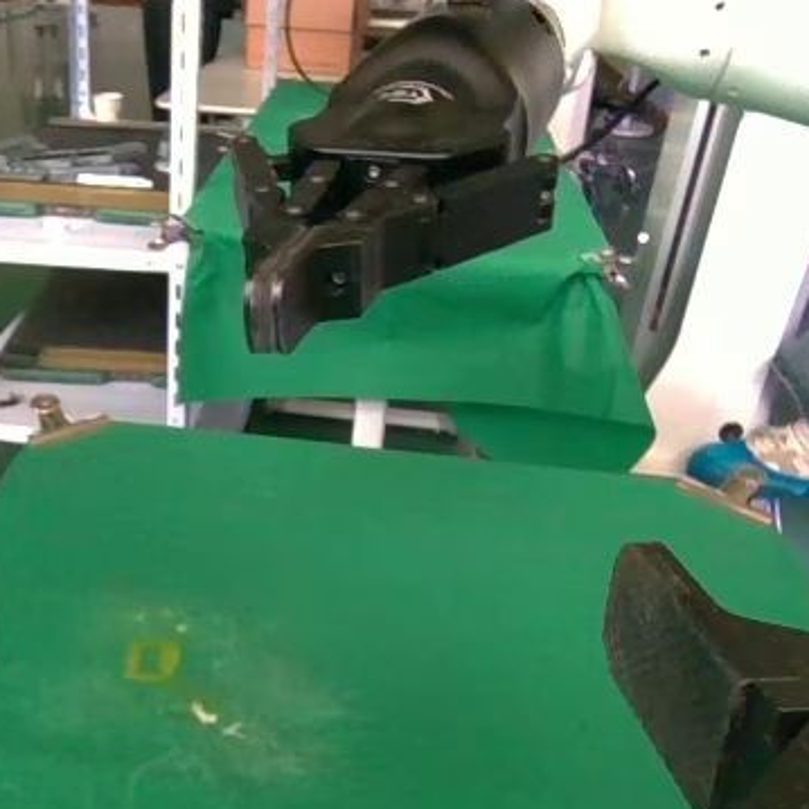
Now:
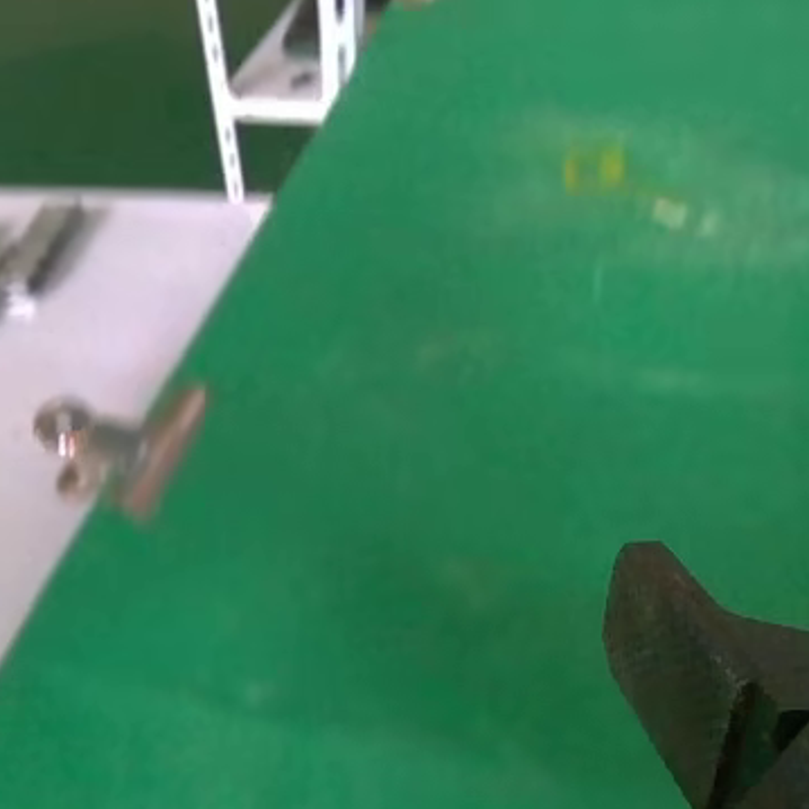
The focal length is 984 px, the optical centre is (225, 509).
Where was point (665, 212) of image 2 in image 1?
[202, 715]
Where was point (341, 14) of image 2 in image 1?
out of view
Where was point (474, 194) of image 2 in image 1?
[48, 684]
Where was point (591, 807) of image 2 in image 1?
out of view
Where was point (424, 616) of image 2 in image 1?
out of view
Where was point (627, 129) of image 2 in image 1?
[189, 621]
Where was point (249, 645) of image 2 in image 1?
out of view
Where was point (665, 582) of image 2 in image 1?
on the gripper
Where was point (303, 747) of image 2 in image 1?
out of view
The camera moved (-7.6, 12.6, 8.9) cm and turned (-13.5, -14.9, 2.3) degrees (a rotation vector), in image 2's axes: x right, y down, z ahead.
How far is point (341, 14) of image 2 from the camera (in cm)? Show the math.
In image 1: out of view, so can't triangulate
Depth ≈ 65.3 cm
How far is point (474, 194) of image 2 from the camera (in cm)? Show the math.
In image 1: (48, 684)
Lens distortion: small
With the camera's turn undone = (48, 684) rotated by (13.5, 14.9, -2.3) degrees = (310, 450)
Parallax in y = 450 - 194 = 256 px
Pixels from centre = 450 - 509 = -59 px
Depth = (focal length * move down - pixels from centre * move ahead) / parallax = (984 * 12.6 - (-59) * 8.9) / 256 = (12398.4 - (-525.1)) / 256 = 12923.5 / 256 = 50.5 cm
